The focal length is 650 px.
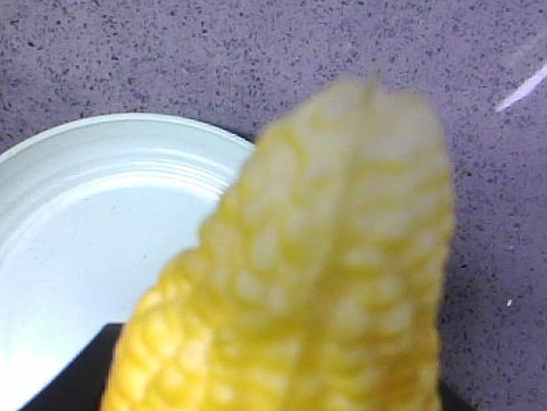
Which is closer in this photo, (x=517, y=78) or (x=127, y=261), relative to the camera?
(x=127, y=261)

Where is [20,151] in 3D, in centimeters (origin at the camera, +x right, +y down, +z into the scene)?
(-11.1, -2.4, 28.4)

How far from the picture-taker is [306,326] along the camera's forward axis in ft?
0.222

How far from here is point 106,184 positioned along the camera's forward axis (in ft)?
0.988

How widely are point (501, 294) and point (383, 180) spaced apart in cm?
27.6

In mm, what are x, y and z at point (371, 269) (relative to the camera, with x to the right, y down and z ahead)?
(10, 7, 71)

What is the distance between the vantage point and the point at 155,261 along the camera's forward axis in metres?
0.302

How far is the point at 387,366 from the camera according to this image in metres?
0.070

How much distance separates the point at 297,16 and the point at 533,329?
19.6cm

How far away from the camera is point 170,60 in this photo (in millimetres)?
331

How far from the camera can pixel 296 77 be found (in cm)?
33.6

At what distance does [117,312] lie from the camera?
0.973 ft

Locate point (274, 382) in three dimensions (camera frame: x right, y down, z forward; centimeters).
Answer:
(0.0, 1.8, 6.7)

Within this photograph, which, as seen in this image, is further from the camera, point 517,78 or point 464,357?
point 517,78

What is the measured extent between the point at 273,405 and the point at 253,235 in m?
0.019

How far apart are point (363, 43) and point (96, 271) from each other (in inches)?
7.00

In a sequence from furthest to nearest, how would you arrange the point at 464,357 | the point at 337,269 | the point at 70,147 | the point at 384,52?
the point at 384,52, the point at 464,357, the point at 70,147, the point at 337,269

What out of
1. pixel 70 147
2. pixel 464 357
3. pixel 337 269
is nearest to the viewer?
pixel 337 269

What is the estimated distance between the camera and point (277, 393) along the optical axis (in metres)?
0.067

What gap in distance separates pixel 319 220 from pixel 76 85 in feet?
0.912

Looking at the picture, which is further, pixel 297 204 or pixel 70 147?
pixel 70 147

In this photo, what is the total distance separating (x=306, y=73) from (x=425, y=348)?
27.3cm

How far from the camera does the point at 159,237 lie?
0.303 meters
